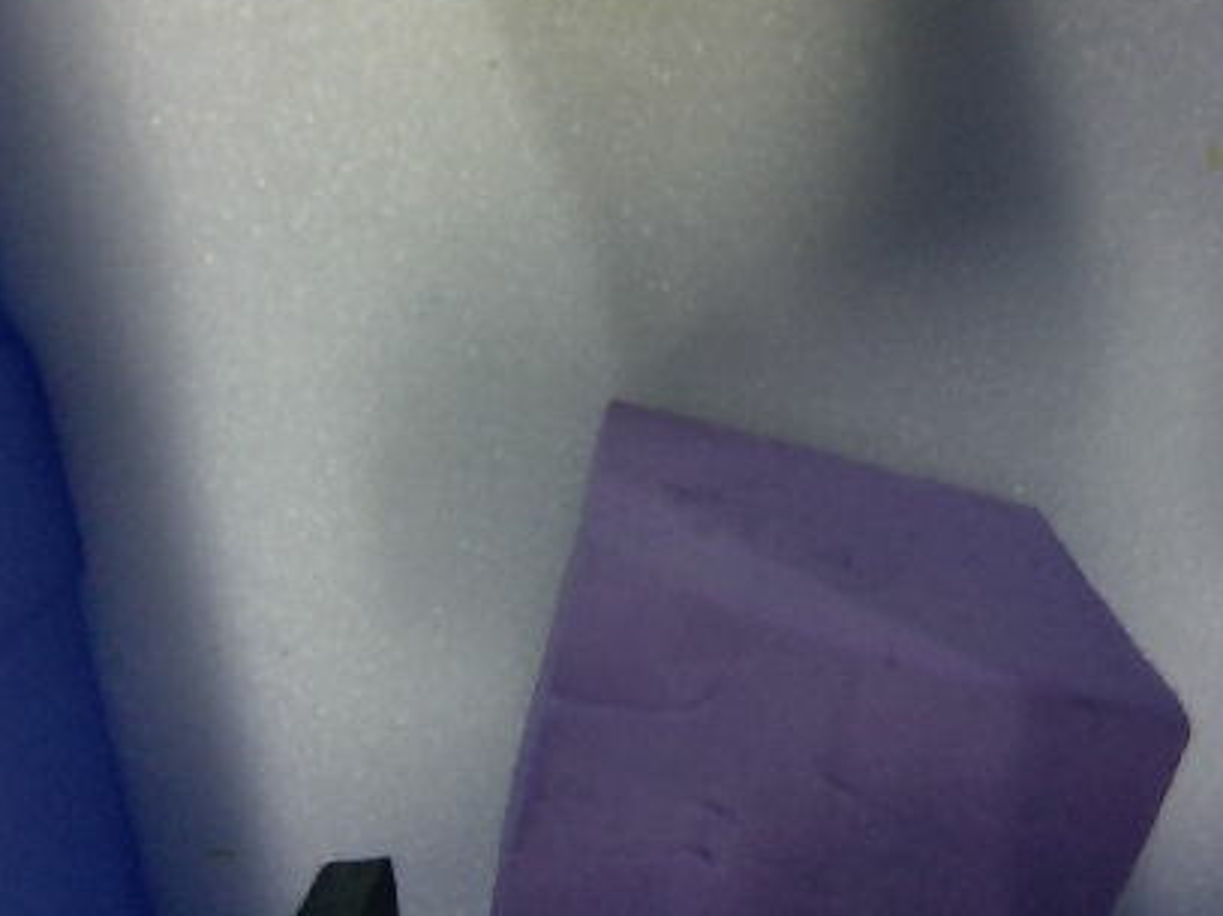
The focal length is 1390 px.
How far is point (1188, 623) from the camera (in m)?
0.191
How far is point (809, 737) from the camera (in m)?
0.133
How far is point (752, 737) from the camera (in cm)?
13.3
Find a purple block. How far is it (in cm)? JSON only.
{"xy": [818, 821], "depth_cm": 13.5}
